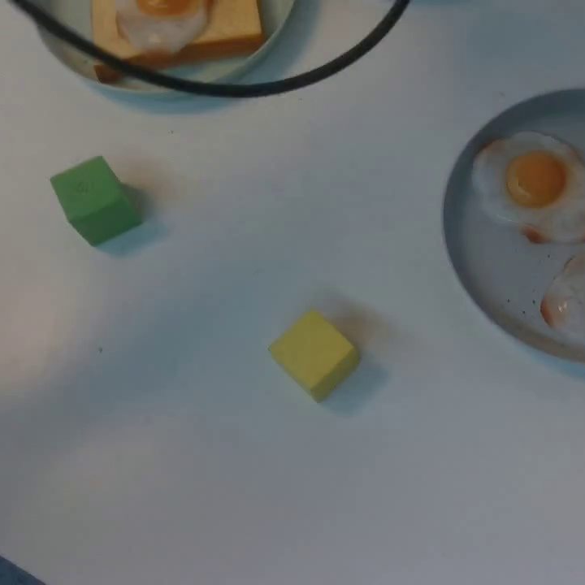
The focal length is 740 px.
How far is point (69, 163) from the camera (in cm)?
48.7
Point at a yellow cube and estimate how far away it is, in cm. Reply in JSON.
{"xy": [314, 354], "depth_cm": 40.5}
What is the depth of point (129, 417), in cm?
42.8
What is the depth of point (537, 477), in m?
0.414
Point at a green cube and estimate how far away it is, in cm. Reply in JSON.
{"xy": [94, 201], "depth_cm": 43.2}
